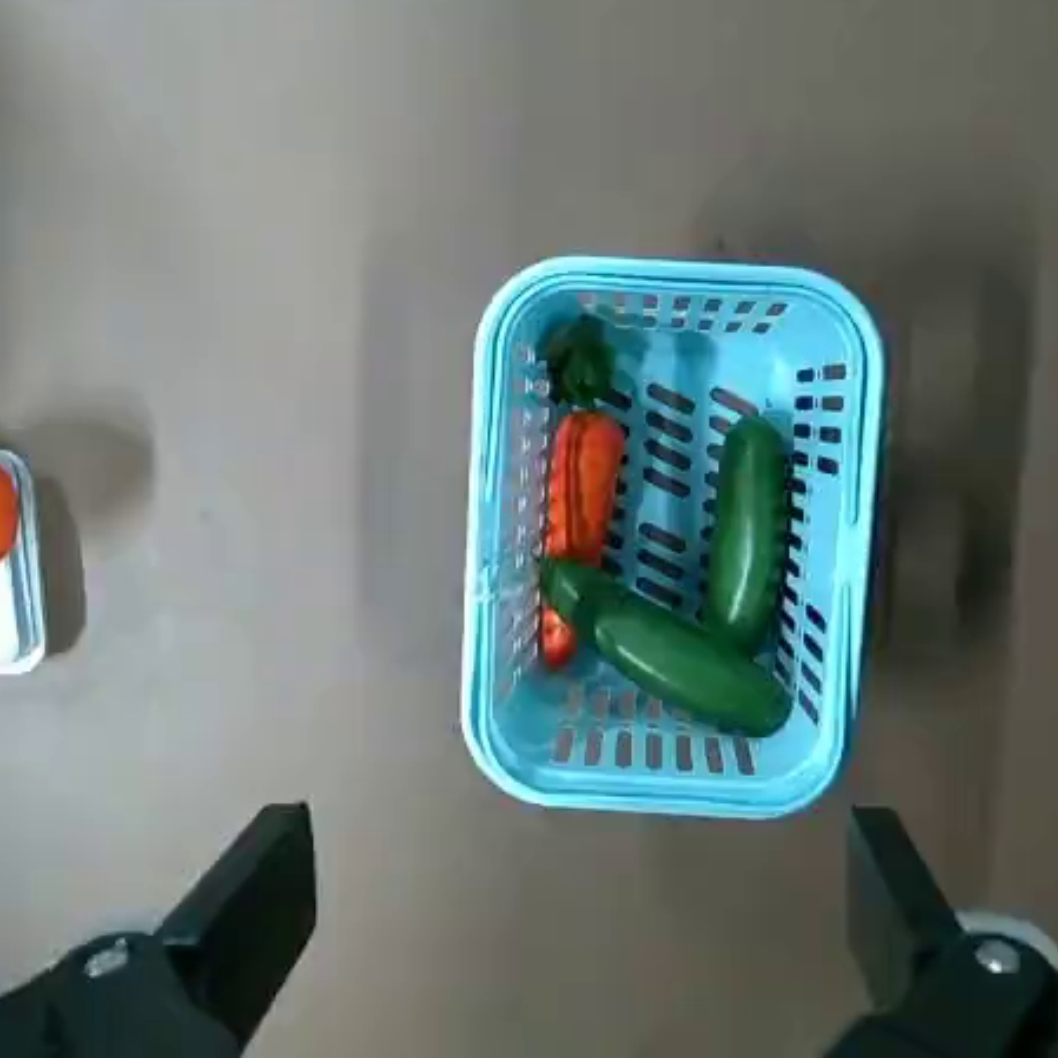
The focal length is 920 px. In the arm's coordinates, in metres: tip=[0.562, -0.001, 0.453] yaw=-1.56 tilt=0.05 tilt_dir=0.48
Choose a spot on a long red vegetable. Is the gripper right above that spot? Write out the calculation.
Long red vegetable: at (583, 481)
Going straight down, the gripper lands at: (640, 528)
Offset right in the image ≈ -0.035 m
Offset up in the image ≈ 0.033 m
Image right, in the arm's axes = (cos(yaw), sin(yaw)) = (cos(-1.56), sin(-1.56)) = (0.011, -1.000)
Image up, in the arm's axes = (-sin(yaw), cos(yaw)) = (1.000, 0.011)
Move = offset right · image right + offset up · image up = -0.035 · (0.011, -1.000) + 0.033 · (1.000, 0.011) = (0.033, 0.035) m
New position = tip + move = (0.562, -0.001) + (0.033, 0.035) = (0.595, 0.034) m
Length of the move = √(0.033² + 0.035²) = 0.048 m
Lined up (within 0.02 m)? 0.048 ≥ 0.02, so no
